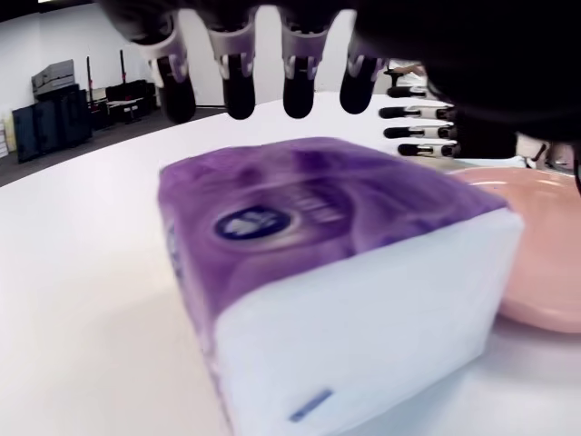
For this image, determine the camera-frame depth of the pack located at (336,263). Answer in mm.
78 mm.
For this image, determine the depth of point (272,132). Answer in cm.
56.8 cm.
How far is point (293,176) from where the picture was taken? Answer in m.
0.124 m.
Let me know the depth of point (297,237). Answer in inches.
3.4 in.
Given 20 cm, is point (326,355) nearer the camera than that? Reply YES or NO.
YES.
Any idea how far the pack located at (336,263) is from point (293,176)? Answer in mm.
52 mm.
